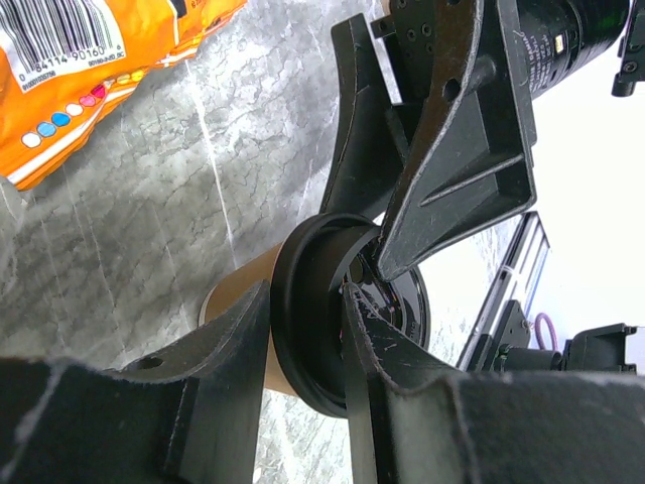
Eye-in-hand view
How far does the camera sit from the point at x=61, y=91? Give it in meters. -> 0.143 meters.
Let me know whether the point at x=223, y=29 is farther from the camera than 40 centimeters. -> No.
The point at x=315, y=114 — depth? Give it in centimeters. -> 30.7 centimeters.
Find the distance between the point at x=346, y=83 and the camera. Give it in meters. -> 0.204 meters.
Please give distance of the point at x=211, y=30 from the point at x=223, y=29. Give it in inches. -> 1.9 inches.
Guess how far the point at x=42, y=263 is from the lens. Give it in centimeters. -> 17.5 centimeters.
